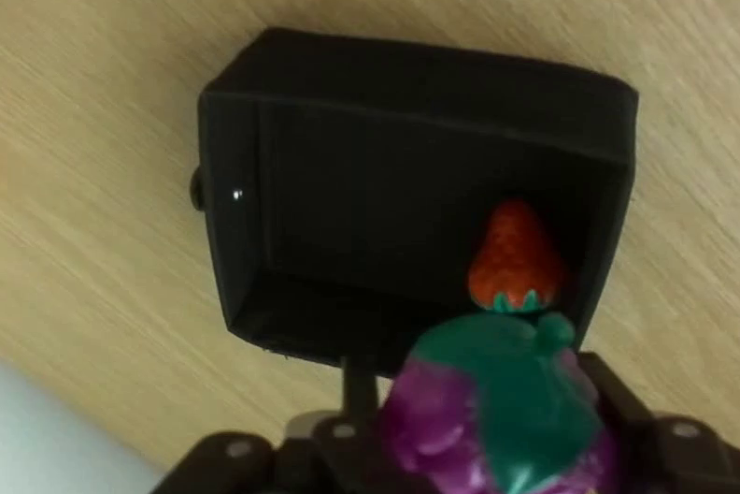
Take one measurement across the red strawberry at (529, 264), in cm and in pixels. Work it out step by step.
Physical span ≈ 4.2 cm
Edge pixels: (480, 244), (564, 279)
Span in the image = sqrt((564 - 480)^2 + (279 - 244)^2) = 91 px
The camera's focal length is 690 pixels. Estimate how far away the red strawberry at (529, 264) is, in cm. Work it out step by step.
Distance = focal length * physical span / span in the image = 690 * 4.2 / 91 = 31.8 cm
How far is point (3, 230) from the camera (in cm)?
46.2
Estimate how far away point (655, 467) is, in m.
0.116
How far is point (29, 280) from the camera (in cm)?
48.9
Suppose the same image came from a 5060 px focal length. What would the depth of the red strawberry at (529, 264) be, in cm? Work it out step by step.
Distance = focal length * physical span / span in the image = 5060 * 4.2 / 91 = 233.5 cm
